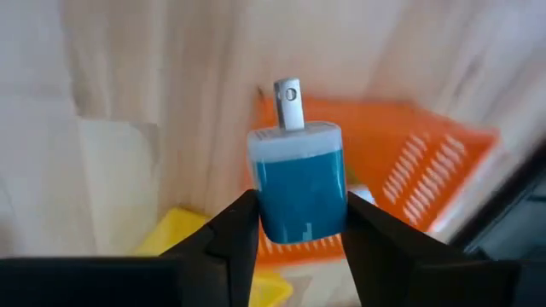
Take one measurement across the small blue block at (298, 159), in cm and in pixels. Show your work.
Actual span ≈ 2.8 cm
Endpoints: (251, 166), (342, 153)
Apparent span = √((342 - 251)² + (166 - 153)²) = 92 px
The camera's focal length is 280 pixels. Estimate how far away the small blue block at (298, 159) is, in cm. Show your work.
Depth = focal length × actual span / apparent span = 280 × 2.8 / 92 = 8.5 cm
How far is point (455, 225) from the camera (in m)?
0.340
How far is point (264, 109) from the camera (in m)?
0.176
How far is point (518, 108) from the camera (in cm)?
24.2
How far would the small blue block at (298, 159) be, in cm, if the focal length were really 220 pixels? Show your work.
Depth = focal length × actual span / apparent span = 220 × 2.8 / 92 = 6.7 cm
